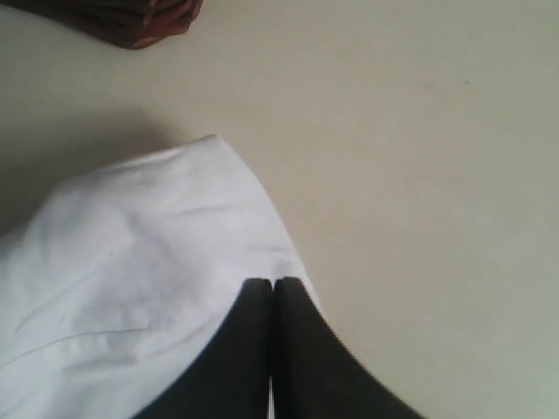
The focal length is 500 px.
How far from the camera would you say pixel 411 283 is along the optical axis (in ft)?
0.702

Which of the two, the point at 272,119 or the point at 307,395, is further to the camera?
the point at 272,119

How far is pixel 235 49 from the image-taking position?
22.3 centimetres

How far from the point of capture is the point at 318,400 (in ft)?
0.234

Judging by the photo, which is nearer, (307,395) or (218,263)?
(307,395)

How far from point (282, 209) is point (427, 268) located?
0.216ft

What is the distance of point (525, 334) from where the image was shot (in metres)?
0.217

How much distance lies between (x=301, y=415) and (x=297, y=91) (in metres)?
0.175

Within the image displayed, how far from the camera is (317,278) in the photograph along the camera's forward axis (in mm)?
211

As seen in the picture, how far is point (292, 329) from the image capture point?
93 mm

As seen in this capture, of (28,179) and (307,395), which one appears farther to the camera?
(28,179)

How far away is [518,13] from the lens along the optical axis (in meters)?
0.238

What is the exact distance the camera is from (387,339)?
0.690ft

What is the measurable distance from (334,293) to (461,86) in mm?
111

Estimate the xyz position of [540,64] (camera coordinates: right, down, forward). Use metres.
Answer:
(0.122, -0.068, 0.235)

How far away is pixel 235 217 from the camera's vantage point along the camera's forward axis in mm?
205

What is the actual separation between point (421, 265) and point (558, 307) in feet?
0.200

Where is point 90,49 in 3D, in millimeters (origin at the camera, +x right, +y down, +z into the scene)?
(-82, -70, 213)

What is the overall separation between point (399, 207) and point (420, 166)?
21 mm

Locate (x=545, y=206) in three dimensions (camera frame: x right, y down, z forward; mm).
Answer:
(117, -2, 225)

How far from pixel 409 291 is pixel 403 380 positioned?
35mm
